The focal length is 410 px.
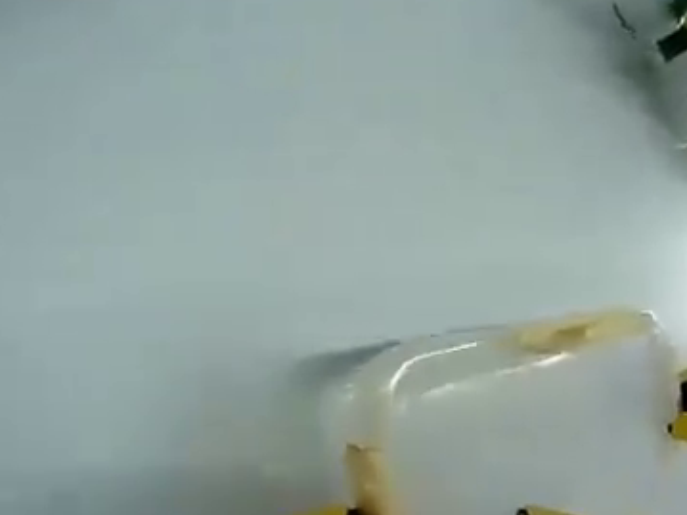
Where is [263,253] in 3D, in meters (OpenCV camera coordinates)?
(-0.036, -0.002, 0.181)

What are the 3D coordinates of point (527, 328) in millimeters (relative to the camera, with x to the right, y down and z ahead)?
(106, 40, 215)

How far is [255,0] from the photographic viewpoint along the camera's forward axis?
0.720 feet

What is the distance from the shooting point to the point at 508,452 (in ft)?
0.586

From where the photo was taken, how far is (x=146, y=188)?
172 mm

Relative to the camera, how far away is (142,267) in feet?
0.533

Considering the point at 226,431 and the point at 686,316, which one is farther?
the point at 686,316

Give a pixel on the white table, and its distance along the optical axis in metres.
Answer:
(178,194), 0.176 metres

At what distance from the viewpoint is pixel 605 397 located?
0.218m

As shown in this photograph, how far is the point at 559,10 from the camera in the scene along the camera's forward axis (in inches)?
14.24

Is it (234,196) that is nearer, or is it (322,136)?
(234,196)

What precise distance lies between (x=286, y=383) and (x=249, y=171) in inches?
3.90

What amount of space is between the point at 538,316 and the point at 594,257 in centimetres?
8.3

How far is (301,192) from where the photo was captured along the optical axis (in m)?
0.195

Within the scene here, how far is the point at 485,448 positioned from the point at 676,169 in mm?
444

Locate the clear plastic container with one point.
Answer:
(504, 424)

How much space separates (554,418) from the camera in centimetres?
19.5

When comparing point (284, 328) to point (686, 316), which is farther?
point (686, 316)

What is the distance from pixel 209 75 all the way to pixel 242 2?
6.6cm
